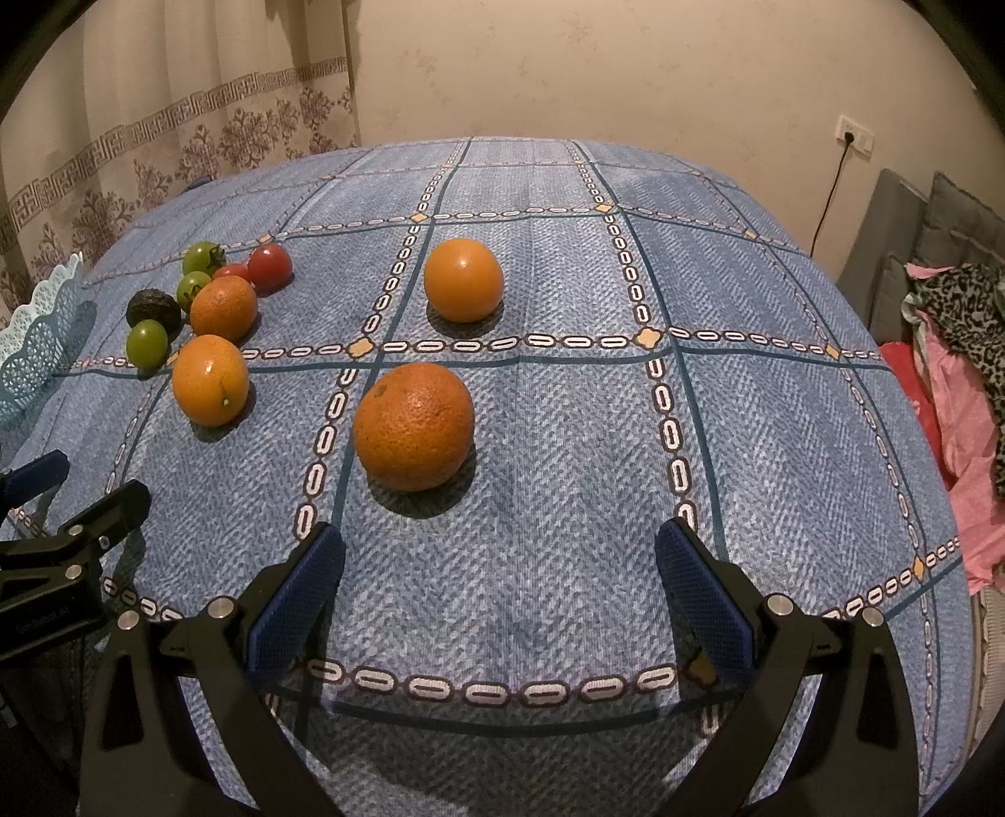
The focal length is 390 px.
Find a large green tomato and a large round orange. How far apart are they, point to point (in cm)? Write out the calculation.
Large green tomato: at (204, 256), depth ≈ 18.9 cm
Large round orange: at (413, 423), depth ≈ 10.2 cm
Difference across the image ≈ 20.8 cm
Depth difference = 18.9 - 10.2 = 8.7 cm
Distance = sqrt(difference across the image^2 + depth difference^2) = sqrt(20.8^2 + 8.7^2) = 22.5 cm
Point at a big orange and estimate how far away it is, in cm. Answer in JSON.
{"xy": [211, 370], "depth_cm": 12.2}
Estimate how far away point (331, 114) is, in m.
0.767
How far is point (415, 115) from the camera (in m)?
0.829
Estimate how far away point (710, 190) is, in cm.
28.2
